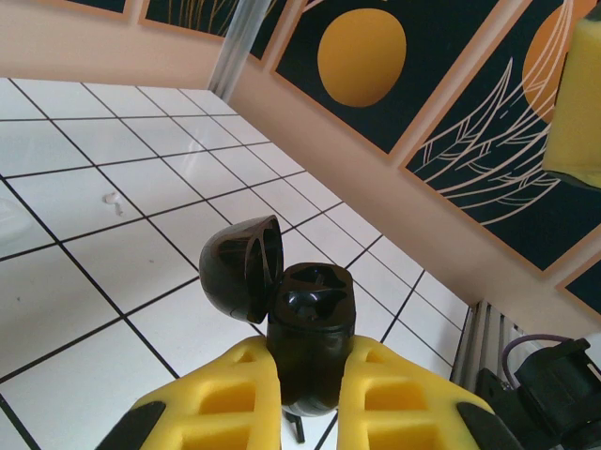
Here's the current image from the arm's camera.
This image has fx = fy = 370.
In this picture, how far from the camera is pixel 420,235? (in m) Round it.

0.74

From where this photo was taken, how far away is the point at 113,199? (in m) Round it.

0.43

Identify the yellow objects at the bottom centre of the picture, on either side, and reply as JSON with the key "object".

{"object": "gripper fingers"}

What's the distance between pixel 89,127 and the point at 113,199? (in m) Round it.

0.15

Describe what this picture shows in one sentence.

A gripper with yellow fingers holds a small, glossy black case with its lid open in front of a white tiled surface, with a peach and dark green patterned wall behind.

